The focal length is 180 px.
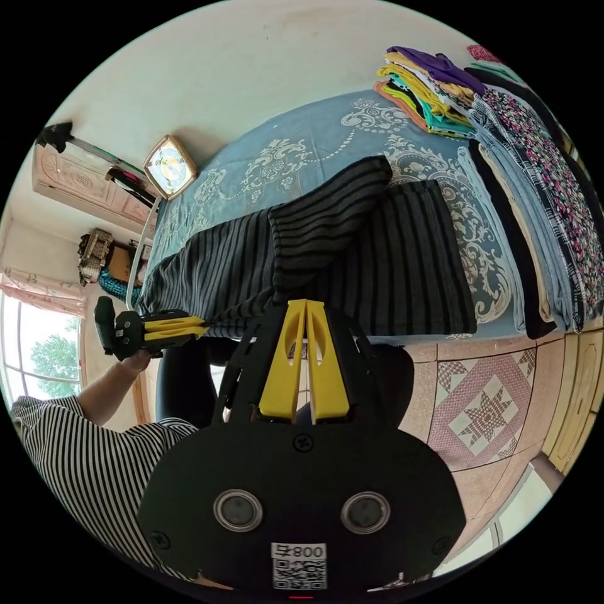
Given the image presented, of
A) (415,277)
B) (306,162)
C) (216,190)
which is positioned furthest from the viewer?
(216,190)

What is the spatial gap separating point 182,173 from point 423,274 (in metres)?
1.33

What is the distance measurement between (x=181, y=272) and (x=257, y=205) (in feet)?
1.21

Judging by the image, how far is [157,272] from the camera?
622 millimetres

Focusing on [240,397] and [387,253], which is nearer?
[240,397]

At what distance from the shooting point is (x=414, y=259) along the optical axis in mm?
263

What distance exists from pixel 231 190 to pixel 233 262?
0.38 m

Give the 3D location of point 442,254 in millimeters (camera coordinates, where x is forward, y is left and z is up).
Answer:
(240, -245, 93)

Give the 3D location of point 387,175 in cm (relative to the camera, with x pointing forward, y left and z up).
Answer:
(27.2, -17.4, 26.7)

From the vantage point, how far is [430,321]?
228 mm

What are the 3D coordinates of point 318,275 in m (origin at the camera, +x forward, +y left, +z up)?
(0.331, -0.034, 0.062)

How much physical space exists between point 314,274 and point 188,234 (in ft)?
2.27

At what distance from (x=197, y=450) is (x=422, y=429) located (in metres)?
1.16

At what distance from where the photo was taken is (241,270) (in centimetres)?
42.4

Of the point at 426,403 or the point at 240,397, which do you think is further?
the point at 426,403

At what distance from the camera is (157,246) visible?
867 mm

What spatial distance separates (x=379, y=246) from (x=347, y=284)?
3.63 inches

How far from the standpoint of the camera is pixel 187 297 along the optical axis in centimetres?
53.1

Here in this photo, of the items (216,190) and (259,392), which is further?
(216,190)

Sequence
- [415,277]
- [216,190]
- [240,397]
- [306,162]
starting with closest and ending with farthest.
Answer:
[240,397] < [415,277] < [306,162] < [216,190]

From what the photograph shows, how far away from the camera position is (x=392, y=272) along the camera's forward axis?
27.6 cm

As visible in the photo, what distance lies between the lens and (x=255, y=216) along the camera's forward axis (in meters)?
0.42

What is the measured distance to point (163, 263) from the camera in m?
0.62
